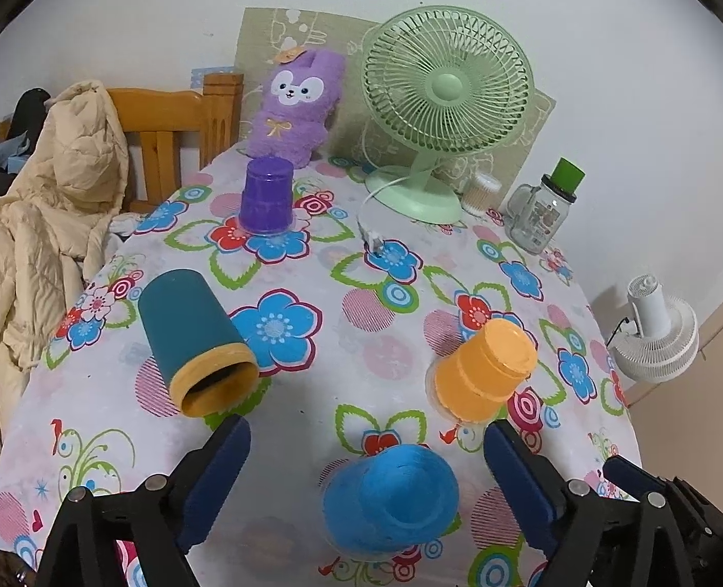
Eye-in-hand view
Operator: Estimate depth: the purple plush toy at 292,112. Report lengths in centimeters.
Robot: Roughly 43.8 cm
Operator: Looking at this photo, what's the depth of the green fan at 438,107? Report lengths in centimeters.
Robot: Roughly 32.5 cm
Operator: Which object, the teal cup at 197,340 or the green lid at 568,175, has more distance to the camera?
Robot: The green lid
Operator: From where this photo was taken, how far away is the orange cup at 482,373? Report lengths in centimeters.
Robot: Roughly 21.7 cm
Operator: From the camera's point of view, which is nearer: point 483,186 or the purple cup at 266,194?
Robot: The purple cup at 266,194
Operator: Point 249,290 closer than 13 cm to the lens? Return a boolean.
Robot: False
